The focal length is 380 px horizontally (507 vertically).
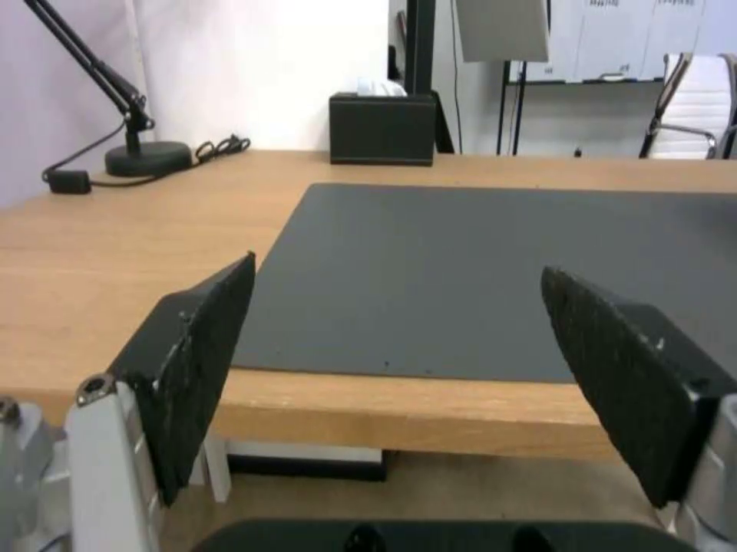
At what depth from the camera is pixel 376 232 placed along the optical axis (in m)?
0.438

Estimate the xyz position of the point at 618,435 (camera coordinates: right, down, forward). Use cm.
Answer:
(6.2, 3.0, 9.1)

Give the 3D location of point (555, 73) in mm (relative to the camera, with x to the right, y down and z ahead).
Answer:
(1321, -1076, 2621)

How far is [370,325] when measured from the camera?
0.951ft

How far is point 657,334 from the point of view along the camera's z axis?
8.4 cm

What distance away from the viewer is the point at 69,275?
357mm

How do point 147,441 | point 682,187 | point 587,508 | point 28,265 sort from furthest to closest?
point 587,508 → point 682,187 → point 28,265 → point 147,441

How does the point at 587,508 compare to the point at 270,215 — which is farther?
the point at 587,508

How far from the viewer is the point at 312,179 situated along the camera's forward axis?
63.6cm

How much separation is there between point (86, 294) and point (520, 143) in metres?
3.126

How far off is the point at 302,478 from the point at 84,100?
3.083ft

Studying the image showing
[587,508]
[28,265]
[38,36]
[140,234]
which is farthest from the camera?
[587,508]

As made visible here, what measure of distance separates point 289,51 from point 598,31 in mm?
2662

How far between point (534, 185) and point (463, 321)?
15.68 inches

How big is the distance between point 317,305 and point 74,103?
82.3 centimetres

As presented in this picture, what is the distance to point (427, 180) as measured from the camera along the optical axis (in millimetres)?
629

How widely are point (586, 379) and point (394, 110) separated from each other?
63.7 centimetres

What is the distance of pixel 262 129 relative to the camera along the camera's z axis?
83.5 centimetres

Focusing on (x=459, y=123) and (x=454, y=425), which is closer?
(x=454, y=425)

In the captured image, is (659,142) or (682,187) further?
(659,142)

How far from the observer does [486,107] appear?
2.895m

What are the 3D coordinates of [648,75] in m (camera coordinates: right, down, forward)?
(1.986, -1.067, 2.624)

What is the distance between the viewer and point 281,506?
110.0 cm
